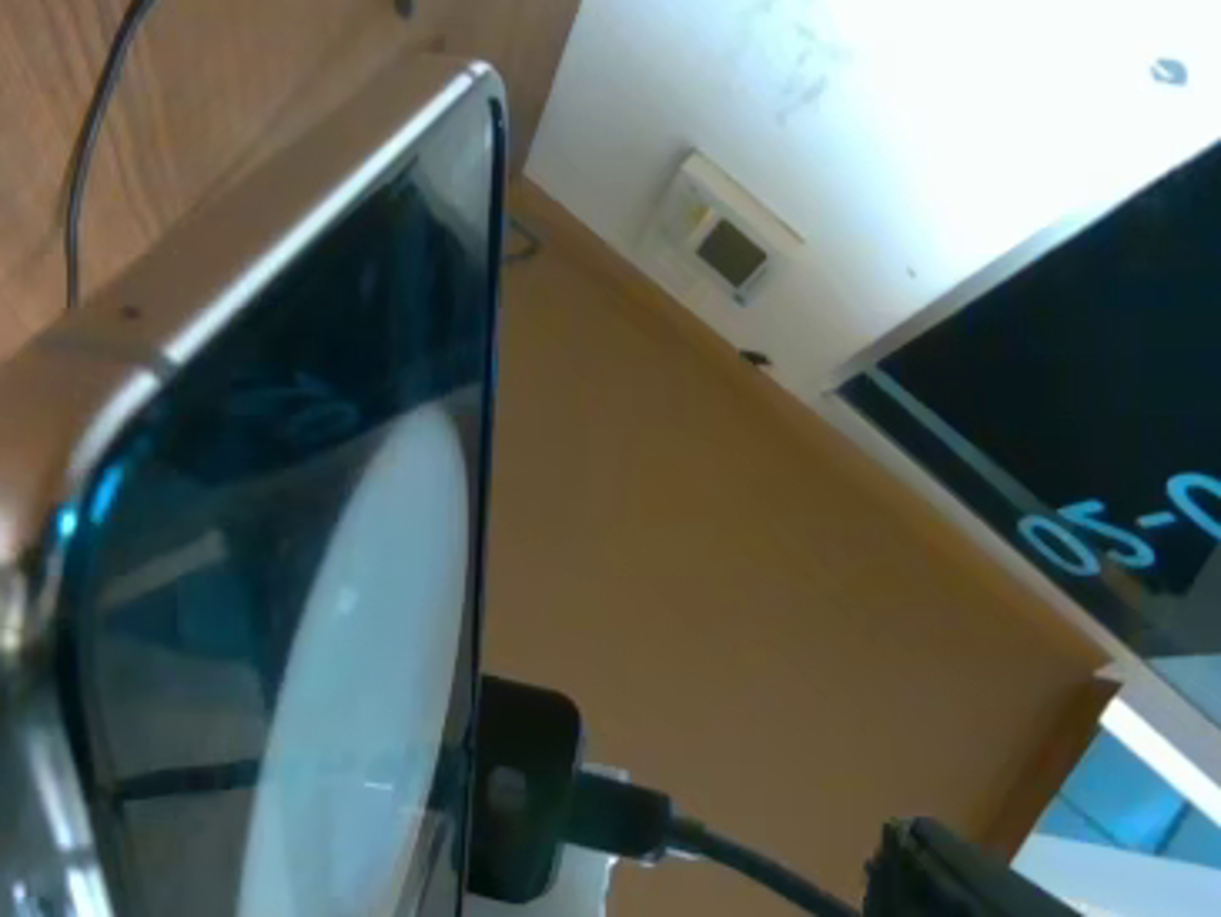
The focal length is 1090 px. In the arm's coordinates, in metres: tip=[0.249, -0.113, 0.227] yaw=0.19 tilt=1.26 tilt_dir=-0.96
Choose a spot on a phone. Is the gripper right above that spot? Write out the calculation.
Phone: at (189, 597)
Going straight down, the gripper lands: left of the picture
Offset right in the picture ≈ 0.010 m
Offset up in the picture ≈ 0.043 m
Picture right, in the arm's axes = (cos(yaw), sin(yaw)) = (cos(0.19), sin(0.19)) = (0.982, 0.189)
Picture up, in the arm's axes = (-sin(yaw), cos(yaw)) = (-0.189, 0.982)
Move = offset right × picture right + offset up × picture up = 0.010 × (0.982, 0.189) + 0.043 × (-0.189, 0.982) = (0.002, 0.044) m
New position = tip + move = (0.249, -0.113) + (0.002, 0.044) = (0.251, -0.069) m
Distance to move = √(0.002² + 0.044²) = 0.044 m
Lined up (within 0.02 m)? 0.044 ≥ 0.02, so no
